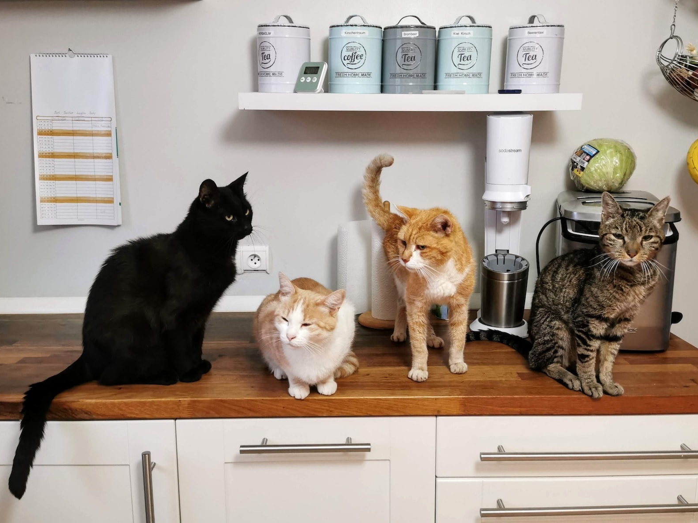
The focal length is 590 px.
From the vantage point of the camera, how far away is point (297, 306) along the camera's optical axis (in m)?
1.20

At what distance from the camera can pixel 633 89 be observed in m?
1.64

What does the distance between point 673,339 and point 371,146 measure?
965 millimetres

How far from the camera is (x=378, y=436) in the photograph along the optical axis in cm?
125

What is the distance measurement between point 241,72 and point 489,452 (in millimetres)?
1165

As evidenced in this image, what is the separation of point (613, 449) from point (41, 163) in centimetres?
164

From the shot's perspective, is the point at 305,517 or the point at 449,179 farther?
the point at 449,179

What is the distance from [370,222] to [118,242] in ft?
2.48

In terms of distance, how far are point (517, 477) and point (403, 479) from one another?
248 millimetres

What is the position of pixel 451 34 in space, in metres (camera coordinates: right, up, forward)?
(0.26, 0.57, 1.49)

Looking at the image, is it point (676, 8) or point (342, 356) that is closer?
point (342, 356)

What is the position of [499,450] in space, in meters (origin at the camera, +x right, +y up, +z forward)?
(0.32, -0.40, 1.25)

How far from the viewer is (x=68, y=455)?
1.25 metres

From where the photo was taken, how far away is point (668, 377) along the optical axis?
1323mm

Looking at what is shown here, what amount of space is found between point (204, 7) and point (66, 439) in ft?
3.73

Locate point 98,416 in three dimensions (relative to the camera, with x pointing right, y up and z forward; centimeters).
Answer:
(-52, -32, 123)

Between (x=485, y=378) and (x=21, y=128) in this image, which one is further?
(x=21, y=128)

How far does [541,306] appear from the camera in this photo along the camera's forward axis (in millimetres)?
1403

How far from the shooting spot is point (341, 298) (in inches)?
47.4

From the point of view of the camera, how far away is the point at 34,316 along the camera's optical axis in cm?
175

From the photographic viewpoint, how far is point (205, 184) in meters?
1.26
